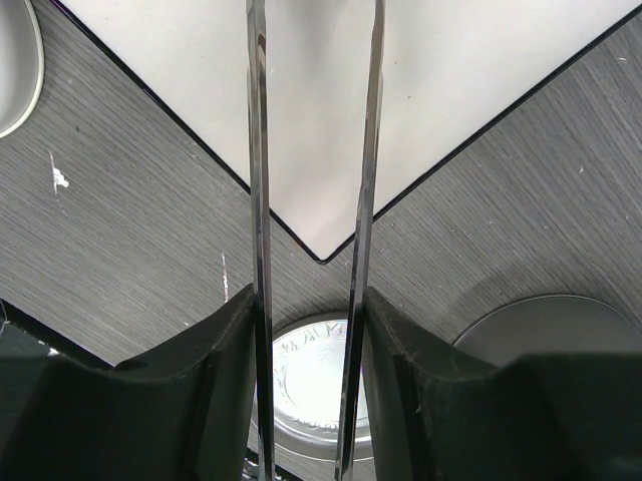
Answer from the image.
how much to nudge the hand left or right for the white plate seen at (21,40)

left: 12.7cm

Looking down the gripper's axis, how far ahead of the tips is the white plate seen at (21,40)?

around 9.6cm

